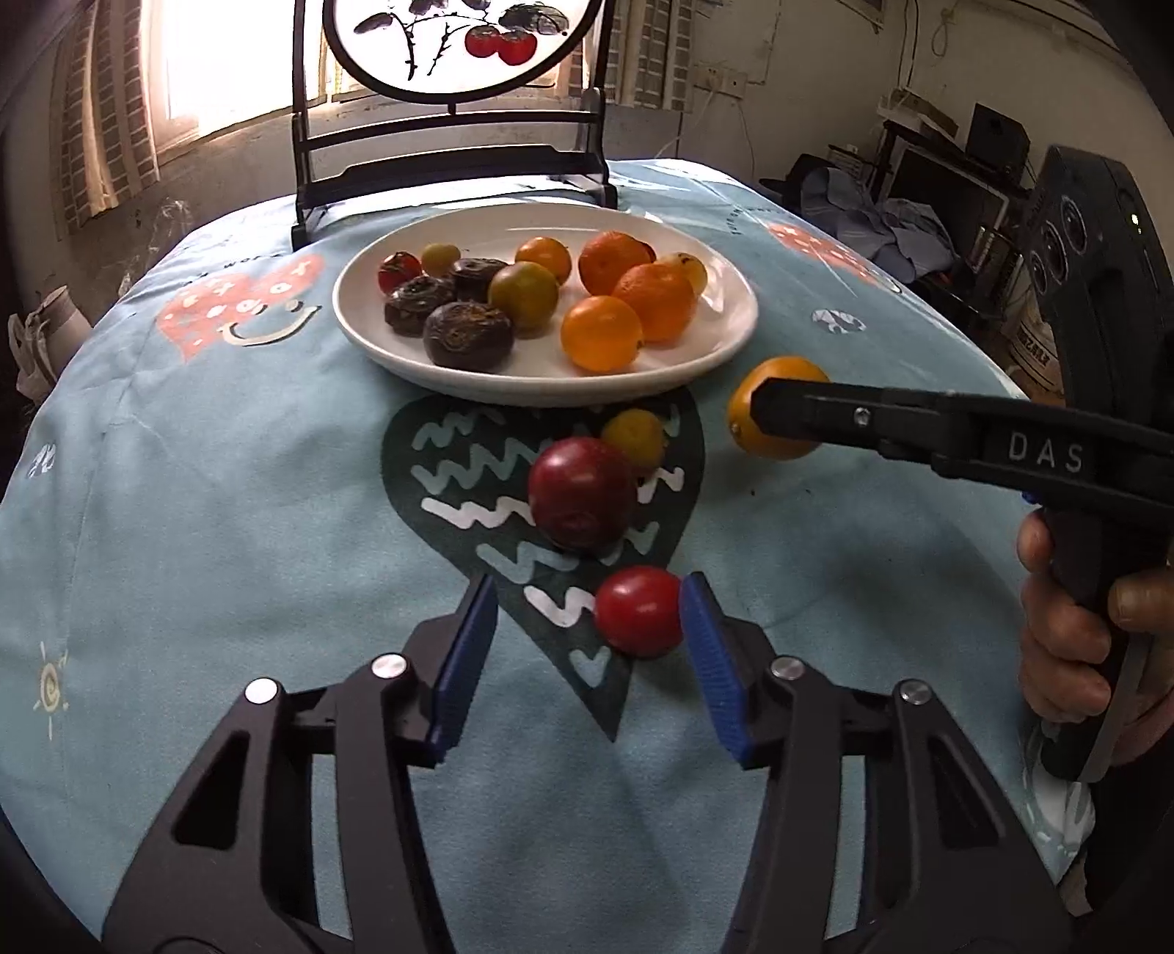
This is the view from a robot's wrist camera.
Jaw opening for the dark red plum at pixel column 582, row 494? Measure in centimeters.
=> 3.7cm
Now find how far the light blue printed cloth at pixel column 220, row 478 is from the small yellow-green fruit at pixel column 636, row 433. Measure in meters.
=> 0.191m
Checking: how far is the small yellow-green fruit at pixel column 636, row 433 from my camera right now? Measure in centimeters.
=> 17.7cm
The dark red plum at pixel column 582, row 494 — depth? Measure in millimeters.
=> 145mm
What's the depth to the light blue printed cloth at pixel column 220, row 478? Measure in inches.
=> 6.2in
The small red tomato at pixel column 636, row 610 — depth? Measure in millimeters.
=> 126mm
